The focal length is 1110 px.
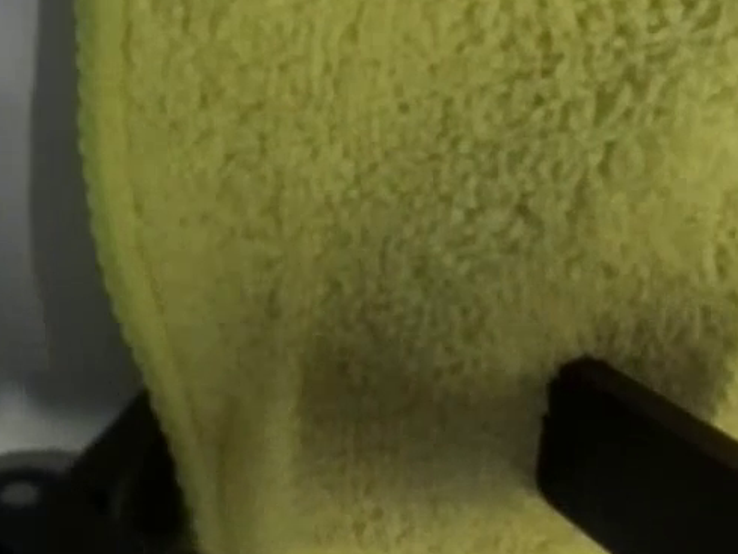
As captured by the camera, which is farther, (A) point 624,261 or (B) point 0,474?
(A) point 624,261

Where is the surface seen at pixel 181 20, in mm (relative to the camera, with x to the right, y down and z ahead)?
(-21, -29, 122)

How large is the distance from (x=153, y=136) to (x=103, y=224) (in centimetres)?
1.3

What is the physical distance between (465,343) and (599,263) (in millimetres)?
19

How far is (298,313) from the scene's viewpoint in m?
0.140

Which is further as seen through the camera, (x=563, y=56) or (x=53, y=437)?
(x=53, y=437)

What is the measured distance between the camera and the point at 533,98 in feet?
0.435

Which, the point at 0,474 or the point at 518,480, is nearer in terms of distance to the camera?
the point at 0,474

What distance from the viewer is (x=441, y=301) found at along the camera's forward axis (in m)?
0.142

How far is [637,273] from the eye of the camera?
0.146m

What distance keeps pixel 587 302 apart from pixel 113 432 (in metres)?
0.062

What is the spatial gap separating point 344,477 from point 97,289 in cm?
4.2

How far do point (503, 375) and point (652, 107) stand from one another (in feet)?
0.126

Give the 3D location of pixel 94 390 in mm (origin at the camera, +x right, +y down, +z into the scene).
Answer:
(-39, 16, 153)

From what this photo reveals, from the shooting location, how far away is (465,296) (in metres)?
0.142

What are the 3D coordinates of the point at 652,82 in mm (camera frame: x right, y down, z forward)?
(32, -22, 134)

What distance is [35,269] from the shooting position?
0.468 ft

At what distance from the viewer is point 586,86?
0.133 metres

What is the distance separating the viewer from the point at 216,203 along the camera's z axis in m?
0.132

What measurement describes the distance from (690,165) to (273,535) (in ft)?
0.237

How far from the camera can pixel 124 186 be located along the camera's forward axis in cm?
12.9
